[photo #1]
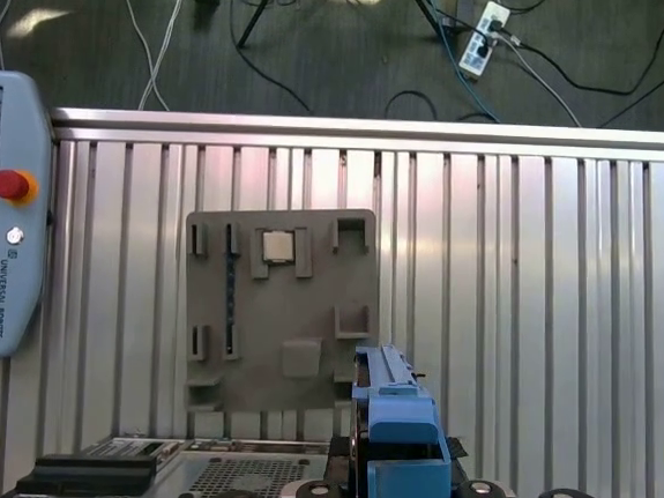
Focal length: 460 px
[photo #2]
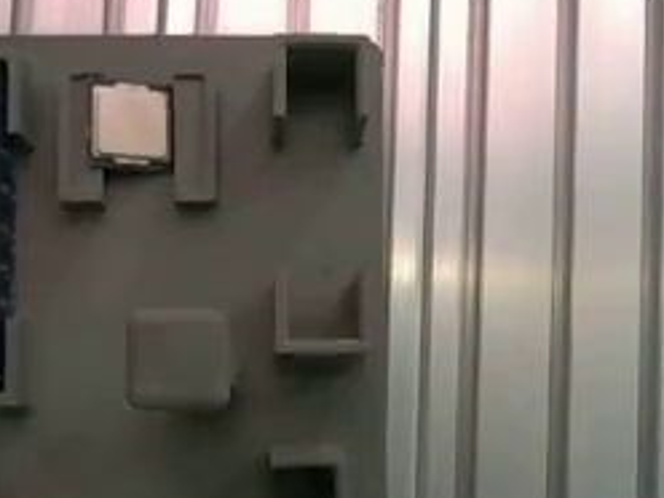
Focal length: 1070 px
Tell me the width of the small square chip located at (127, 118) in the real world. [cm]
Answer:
3.1 centimeters
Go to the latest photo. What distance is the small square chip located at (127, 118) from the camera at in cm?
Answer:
44.0 centimeters
